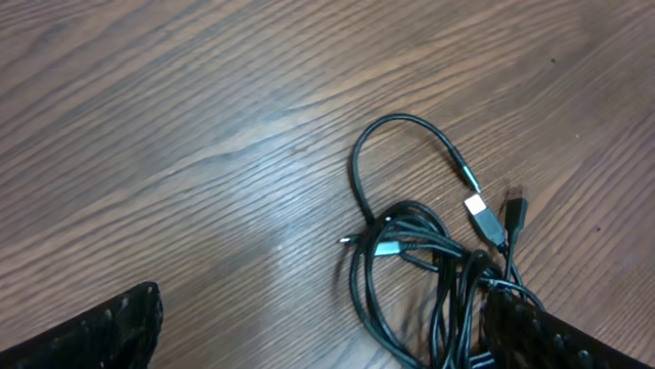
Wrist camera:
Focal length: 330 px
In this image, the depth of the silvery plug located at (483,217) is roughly 259 mm.
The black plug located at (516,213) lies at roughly 259 mm from the camera.
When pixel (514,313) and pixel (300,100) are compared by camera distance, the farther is pixel (300,100).
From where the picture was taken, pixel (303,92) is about 250 mm away.
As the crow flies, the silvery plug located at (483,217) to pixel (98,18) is 313 mm.
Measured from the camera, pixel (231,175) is 229 mm away.
